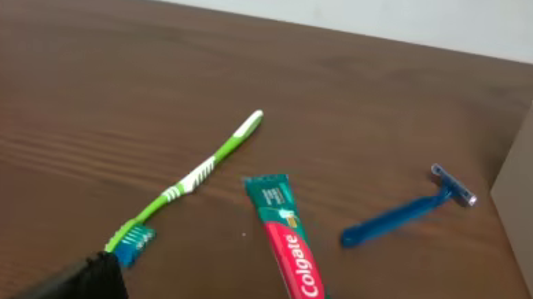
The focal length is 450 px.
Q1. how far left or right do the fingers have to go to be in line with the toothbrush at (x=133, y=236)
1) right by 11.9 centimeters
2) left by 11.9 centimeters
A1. 2

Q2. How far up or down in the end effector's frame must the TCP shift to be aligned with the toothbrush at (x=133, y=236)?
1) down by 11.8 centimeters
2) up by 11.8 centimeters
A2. 1

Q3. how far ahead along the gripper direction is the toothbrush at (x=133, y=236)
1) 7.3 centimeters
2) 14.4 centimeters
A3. 2

